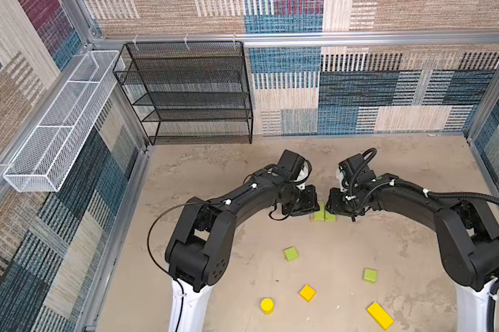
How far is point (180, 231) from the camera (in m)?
0.577
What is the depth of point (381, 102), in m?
1.167
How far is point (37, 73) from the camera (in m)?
0.765
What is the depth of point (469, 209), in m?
0.592
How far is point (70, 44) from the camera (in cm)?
89.1
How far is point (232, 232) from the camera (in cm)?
57.6
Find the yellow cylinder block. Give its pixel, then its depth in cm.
(268, 306), 83.2 cm
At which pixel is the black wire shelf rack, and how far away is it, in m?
(181, 94), 1.126 m
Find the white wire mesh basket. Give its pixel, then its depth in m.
(51, 143), 0.753 m
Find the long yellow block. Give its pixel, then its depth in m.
(375, 310), 0.846 m
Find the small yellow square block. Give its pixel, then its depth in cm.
(307, 292), 87.2 cm
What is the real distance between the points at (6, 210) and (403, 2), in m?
1.027
